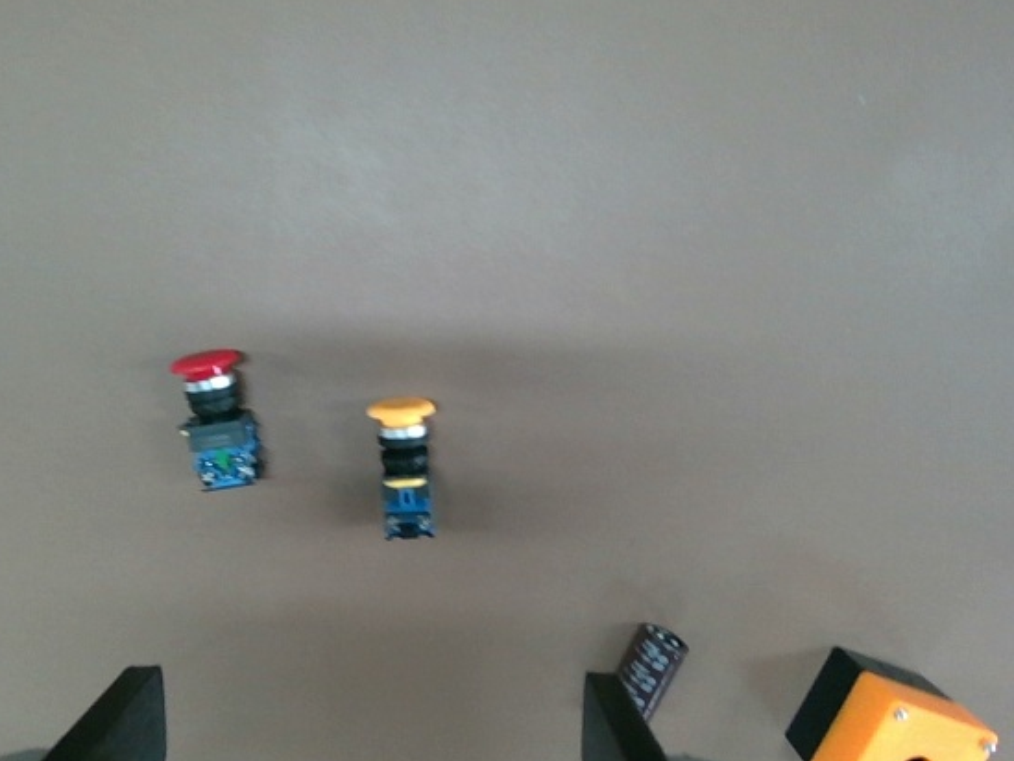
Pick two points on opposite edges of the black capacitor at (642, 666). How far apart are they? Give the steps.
Actual span ≈ 3.4 cm
Opposite edges: (623, 655), (671, 683)
Apparent span = √((671 − 623)² + (683 − 655)²) = 56 px
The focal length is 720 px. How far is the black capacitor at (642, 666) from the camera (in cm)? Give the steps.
Distance = focal length × actual span / apparent span = 720 × 3.4 / 56 = 43.7 cm
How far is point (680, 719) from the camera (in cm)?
49.1
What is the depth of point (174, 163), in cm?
40.0
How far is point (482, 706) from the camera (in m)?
0.487
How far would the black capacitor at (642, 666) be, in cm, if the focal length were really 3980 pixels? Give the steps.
Distance = focal length × actual span / apparent span = 3980 × 3.4 / 56 = 241.6 cm
